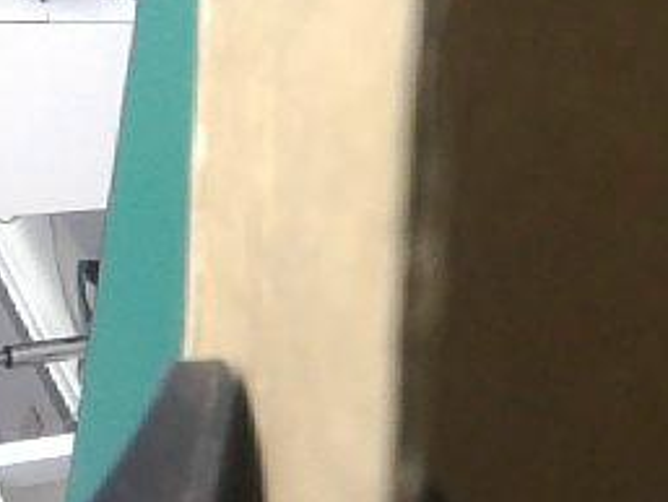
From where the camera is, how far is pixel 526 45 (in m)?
0.079

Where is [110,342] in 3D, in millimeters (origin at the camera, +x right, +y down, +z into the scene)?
(-122, 50, 705)

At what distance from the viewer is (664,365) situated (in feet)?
0.286

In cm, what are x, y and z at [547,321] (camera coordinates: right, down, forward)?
(1.4, 0.4, 8.4)

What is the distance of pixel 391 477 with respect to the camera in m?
0.084

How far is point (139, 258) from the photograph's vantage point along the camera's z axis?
0.649 m

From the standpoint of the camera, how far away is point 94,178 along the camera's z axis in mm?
3008

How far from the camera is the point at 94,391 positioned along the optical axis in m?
0.739

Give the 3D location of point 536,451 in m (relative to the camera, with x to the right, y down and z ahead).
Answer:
(0.013, 0.013, 0.087)

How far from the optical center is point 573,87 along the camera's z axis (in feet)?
0.264

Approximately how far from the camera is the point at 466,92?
0.079m

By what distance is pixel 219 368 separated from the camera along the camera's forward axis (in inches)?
4.44
